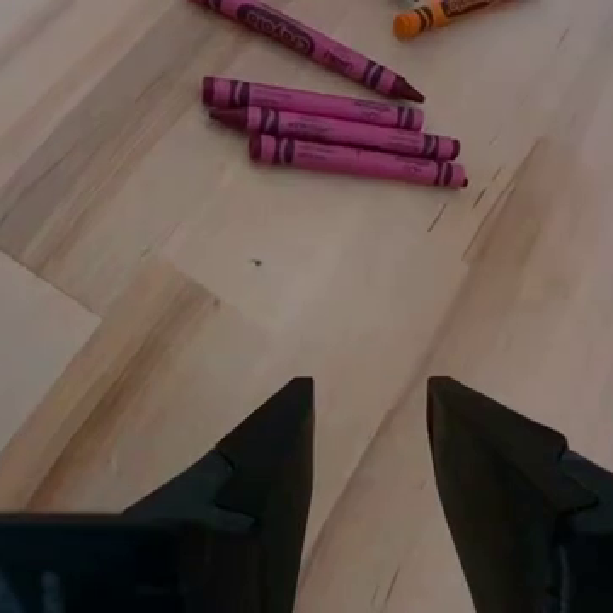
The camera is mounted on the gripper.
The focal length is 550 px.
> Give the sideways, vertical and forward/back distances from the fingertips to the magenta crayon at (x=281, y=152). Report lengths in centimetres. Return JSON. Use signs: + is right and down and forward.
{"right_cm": -2.6, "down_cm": -4.2, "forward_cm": 9.6}
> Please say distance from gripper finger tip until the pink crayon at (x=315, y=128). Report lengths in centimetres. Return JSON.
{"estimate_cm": 11.5}
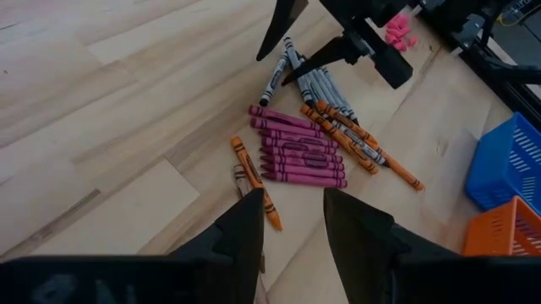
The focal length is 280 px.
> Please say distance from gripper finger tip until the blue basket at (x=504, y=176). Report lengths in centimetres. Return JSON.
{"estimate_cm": 33.4}
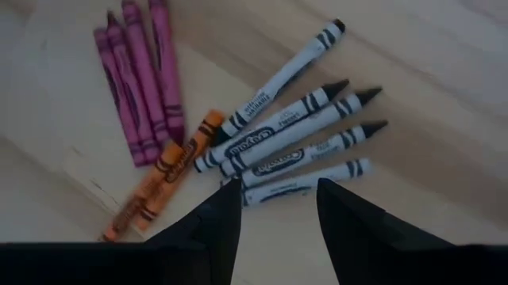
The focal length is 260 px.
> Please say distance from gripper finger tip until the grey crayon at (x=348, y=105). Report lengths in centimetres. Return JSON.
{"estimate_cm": 5.7}
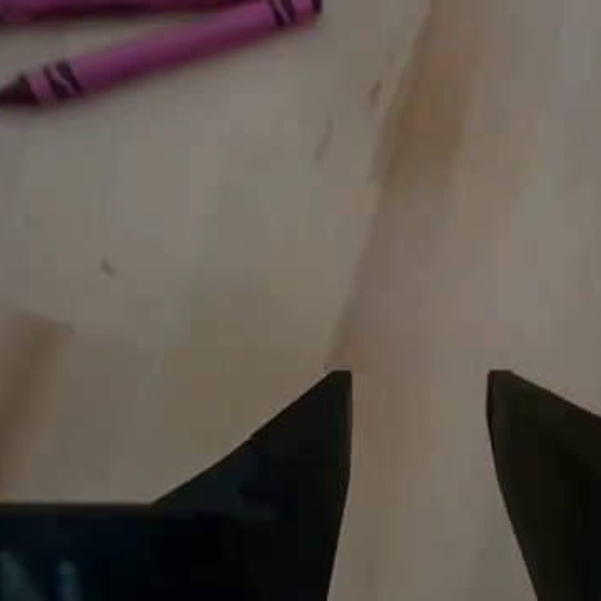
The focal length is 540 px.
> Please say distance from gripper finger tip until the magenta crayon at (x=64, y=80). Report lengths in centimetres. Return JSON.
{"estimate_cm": 12.1}
